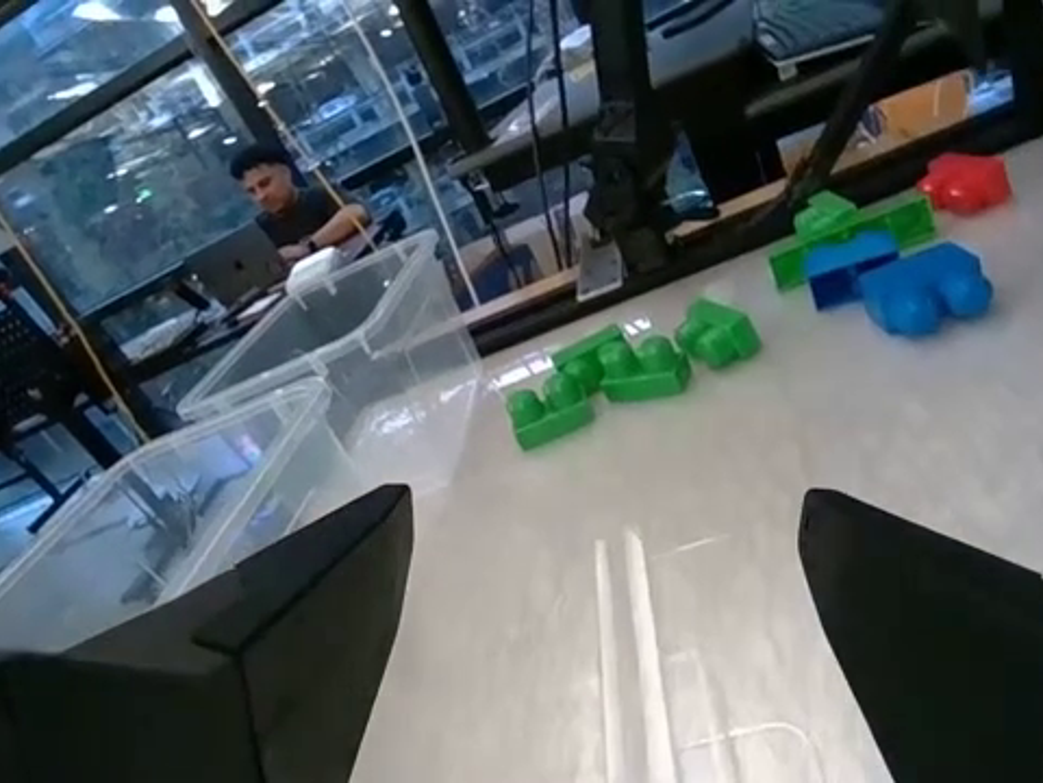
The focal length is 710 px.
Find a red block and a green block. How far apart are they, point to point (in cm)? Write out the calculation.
Red block: pixel (963, 183), depth ~ 53.4 cm
Green block: pixel (650, 370), depth ~ 52.6 cm
Offset in the image plane ~ 28.2 cm
Depth offset = 53.4 - 52.6 = 0.8 cm
Straight-line distance = sqrt(offset in the image plane**2 + depth offset**2) = sqrt(28.2**2 + 0.8**2) = 28.2 cm
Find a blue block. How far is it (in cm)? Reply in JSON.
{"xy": [837, 262], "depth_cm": 50.9}
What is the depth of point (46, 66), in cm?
320.2
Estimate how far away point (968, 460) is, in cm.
34.8
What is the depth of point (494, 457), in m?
0.56
